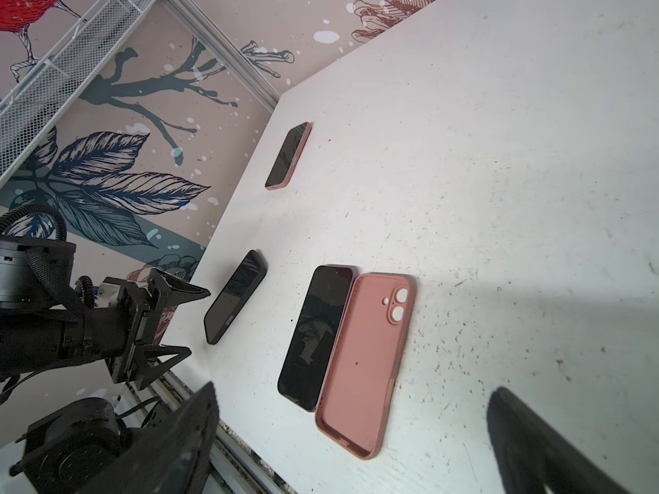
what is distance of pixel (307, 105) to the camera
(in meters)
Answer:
Estimated at 0.659 m.
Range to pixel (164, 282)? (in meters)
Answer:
Looks like 0.375 m.
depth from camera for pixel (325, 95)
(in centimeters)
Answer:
Somewhere near 61.7 cm.
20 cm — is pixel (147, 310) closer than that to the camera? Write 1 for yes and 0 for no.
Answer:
0
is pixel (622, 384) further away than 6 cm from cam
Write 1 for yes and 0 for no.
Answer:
1
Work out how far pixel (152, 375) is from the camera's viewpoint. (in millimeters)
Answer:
I'd say 394 mm.
